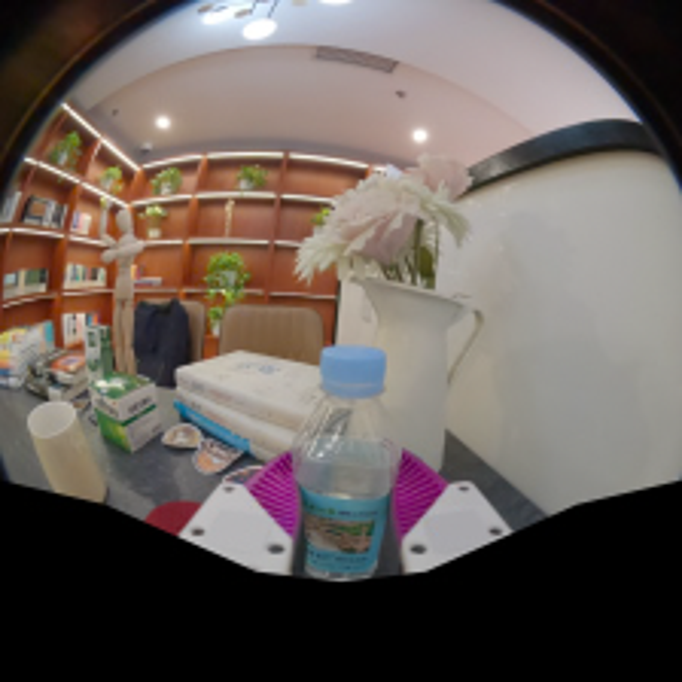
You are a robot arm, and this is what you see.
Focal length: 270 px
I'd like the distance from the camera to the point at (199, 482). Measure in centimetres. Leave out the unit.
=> 22.2
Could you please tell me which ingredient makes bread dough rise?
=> Yeast
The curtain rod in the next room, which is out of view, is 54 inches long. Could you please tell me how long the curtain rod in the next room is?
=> The curtain rod in the next room is 54 inches long.
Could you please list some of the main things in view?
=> Bottle, flowers, pitcher, books, plants, shelves, chairs, wooden figure
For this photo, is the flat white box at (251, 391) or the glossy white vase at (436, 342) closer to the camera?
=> glossy white vase
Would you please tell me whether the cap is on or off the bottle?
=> The blue cap is on the bottle.
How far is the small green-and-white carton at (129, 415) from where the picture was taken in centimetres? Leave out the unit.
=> 22.7
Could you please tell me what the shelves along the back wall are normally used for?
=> Storing and displaying items
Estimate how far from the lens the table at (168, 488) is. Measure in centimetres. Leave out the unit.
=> 19.6
